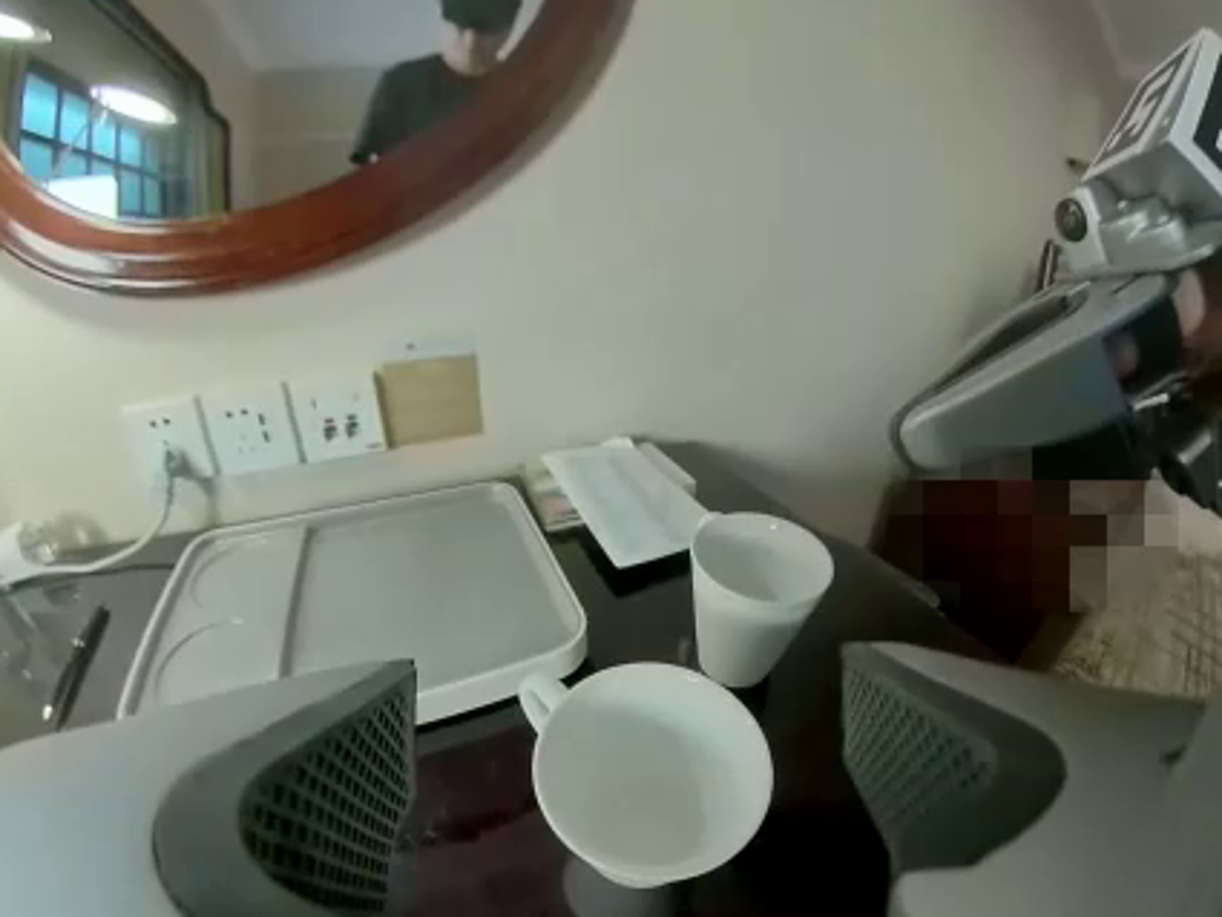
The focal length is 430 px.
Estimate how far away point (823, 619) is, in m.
0.320
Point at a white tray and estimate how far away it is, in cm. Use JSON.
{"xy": [452, 582], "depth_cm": 32.0}
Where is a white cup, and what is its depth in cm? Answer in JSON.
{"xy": [760, 570], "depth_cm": 28.3}
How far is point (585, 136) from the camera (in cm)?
41.5
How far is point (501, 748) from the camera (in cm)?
21.4
